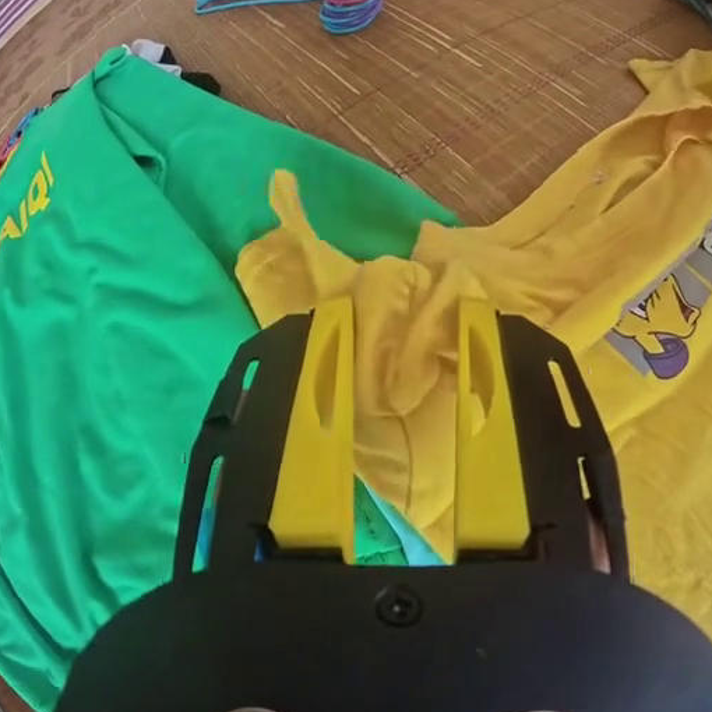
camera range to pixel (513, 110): 0.328 m
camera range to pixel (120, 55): 0.369 m
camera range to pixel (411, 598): 0.053 m
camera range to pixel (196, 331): 0.299 m
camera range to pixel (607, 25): 0.326 m
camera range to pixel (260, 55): 0.446 m
